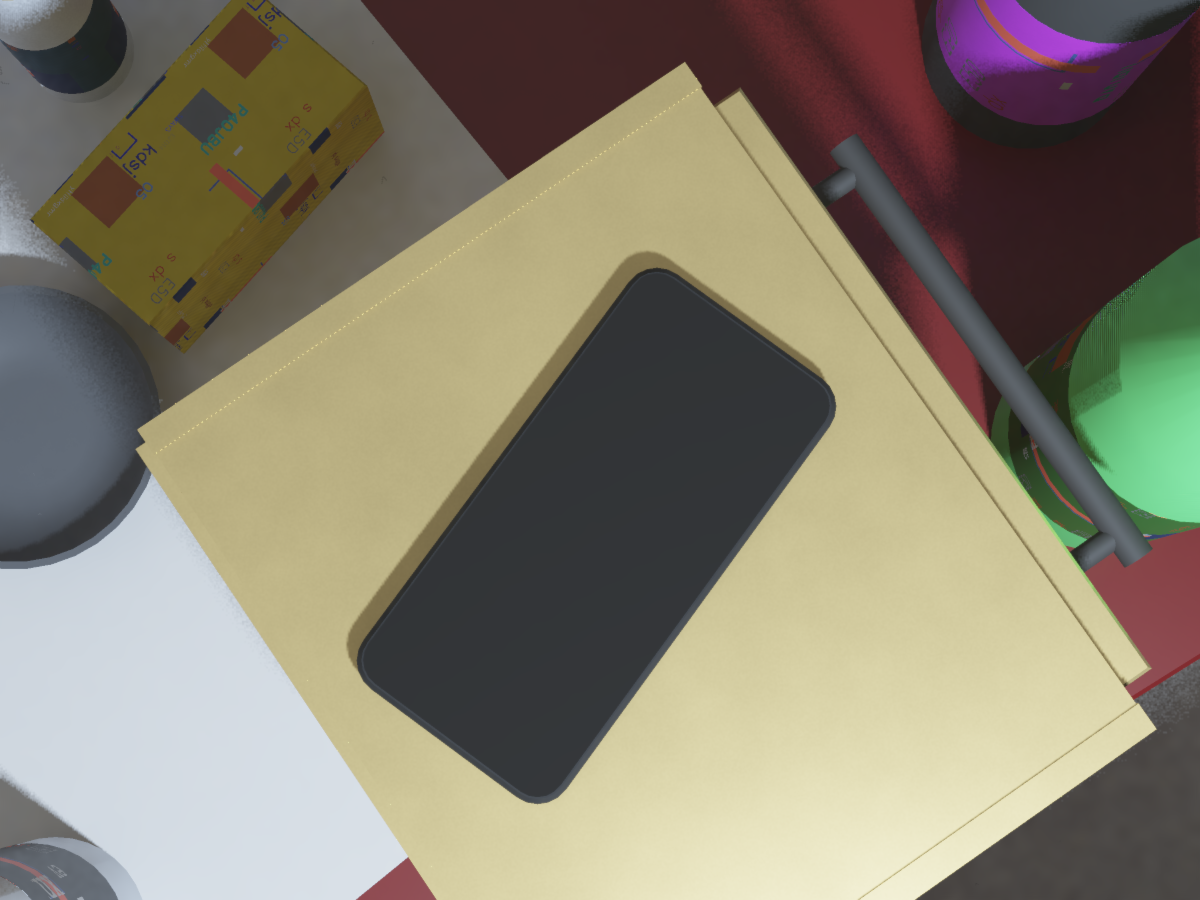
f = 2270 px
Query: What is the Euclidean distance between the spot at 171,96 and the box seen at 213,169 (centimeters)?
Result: The box seen at 213,169 lies at a distance from the spot at 171,96 of about 3.3 centimetres.
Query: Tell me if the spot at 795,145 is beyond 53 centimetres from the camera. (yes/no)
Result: Yes.
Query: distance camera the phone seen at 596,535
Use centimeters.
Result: The phone seen at 596,535 sits 63.9 centimetres from the camera.
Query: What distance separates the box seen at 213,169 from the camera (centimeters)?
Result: The camera's distance to the box seen at 213,169 comes out to 87.6 centimetres.
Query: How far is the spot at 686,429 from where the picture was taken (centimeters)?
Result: The range from the camera to the spot at 686,429 is 64.2 centimetres.
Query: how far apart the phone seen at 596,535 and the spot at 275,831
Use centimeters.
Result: The distance of the phone seen at 596,535 from the spot at 275,831 is about 33.9 centimetres.
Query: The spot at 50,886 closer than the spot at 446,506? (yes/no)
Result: No.
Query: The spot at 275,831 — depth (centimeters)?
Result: The spot at 275,831 appears at a camera distance of 92.2 centimetres.
